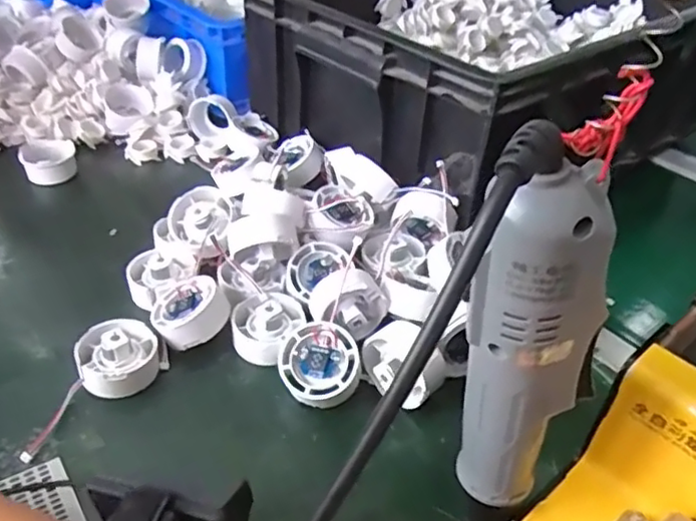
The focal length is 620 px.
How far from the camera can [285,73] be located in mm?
649

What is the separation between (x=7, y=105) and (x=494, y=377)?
2.341 ft

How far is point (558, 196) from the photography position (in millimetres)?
173

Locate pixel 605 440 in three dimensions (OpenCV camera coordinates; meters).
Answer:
(0.119, 0.084, 0.294)

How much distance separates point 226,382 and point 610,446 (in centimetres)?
25.8

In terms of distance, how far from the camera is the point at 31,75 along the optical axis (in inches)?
29.56

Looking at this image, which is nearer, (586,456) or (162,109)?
(586,456)

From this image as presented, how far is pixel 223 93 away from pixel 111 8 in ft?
0.61

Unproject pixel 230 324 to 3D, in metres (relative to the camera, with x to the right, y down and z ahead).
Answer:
(-0.087, 0.047, 0.451)

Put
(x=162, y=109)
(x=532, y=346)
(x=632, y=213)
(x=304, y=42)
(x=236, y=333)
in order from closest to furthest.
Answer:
(x=532, y=346) → (x=236, y=333) → (x=304, y=42) → (x=162, y=109) → (x=632, y=213)

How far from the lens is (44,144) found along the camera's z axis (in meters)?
0.68

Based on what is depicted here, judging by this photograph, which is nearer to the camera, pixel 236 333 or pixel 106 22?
pixel 236 333

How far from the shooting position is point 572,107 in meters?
0.54

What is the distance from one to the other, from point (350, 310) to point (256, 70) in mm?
378

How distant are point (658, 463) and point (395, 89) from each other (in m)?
0.36

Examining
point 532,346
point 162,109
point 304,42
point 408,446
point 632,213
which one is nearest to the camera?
point 532,346

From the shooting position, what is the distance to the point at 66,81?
0.72m

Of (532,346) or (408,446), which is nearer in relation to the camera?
(532,346)

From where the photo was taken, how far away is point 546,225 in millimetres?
176

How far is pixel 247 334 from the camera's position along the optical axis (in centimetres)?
45.6

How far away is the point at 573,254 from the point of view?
181mm

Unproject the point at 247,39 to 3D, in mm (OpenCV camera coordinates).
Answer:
(-114, -248, 687)

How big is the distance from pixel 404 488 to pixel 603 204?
0.826 feet
